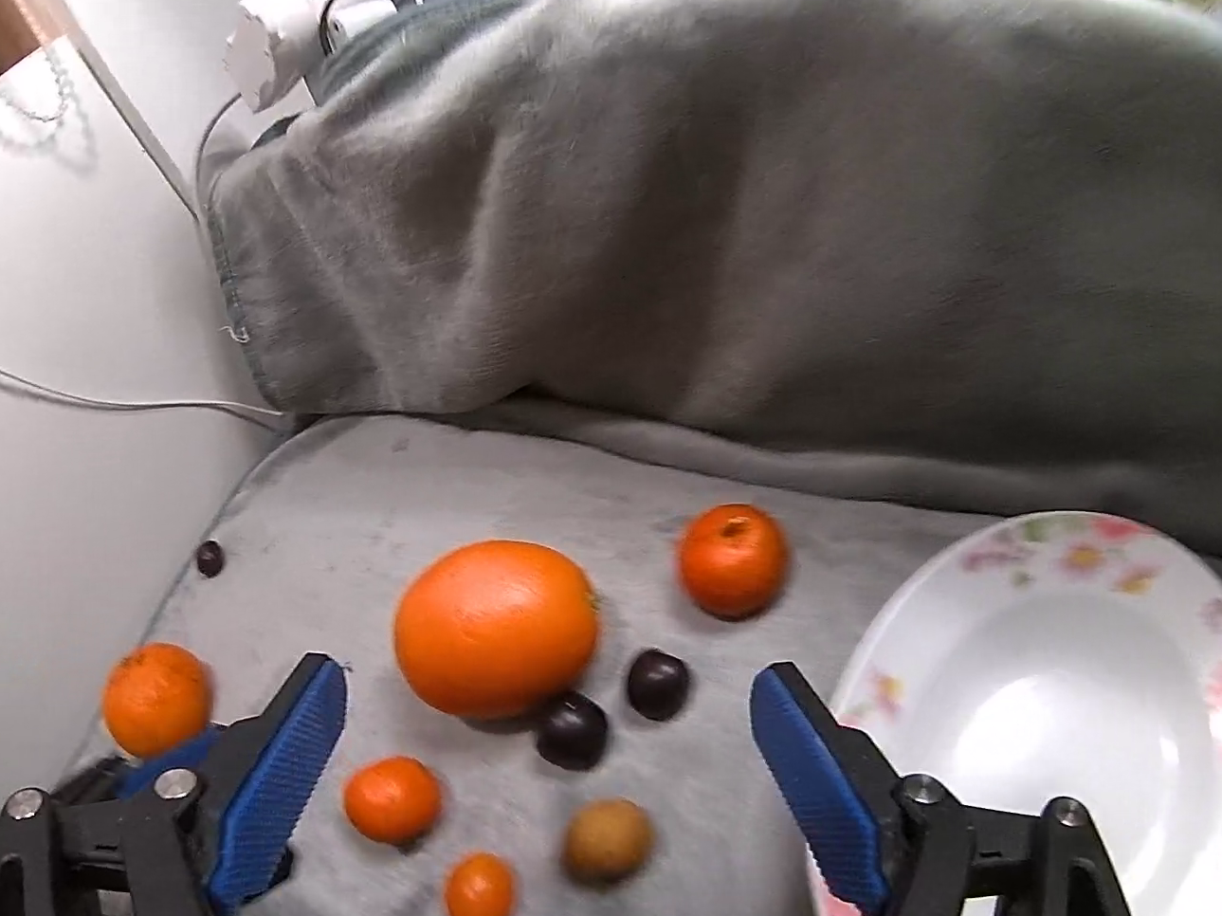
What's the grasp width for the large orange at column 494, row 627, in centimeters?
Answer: 7.2 cm
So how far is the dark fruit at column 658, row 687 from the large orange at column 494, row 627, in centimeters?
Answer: 5.8 cm
